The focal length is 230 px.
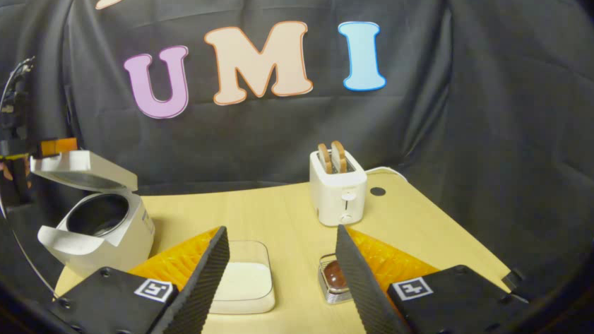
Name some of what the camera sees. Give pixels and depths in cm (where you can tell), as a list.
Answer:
- cream toaster (338, 188): 53.9 cm
- wooden table (272, 212): 68.6 cm
- metal chopstick holder (333, 281): 35.6 cm
- white rice cooker (106, 226)

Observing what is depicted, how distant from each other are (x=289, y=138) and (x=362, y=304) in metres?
0.793

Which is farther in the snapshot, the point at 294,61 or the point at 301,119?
the point at 301,119

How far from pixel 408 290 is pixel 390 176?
0.829 m

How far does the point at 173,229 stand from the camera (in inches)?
23.23

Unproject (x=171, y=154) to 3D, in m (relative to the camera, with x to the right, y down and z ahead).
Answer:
(-0.501, -0.043, 0.813)

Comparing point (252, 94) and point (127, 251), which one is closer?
point (127, 251)

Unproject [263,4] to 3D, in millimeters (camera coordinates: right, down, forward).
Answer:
(-113, -645, 598)

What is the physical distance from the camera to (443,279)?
7.1 cm

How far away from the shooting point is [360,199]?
56.3cm

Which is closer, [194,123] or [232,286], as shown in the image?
[232,286]

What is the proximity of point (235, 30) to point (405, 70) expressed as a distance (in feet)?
2.211

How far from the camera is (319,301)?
383 millimetres

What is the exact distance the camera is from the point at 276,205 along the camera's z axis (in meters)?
0.719

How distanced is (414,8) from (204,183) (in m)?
1.260

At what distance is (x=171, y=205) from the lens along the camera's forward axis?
707 mm

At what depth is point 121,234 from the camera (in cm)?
34.2

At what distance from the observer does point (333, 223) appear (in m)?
0.594
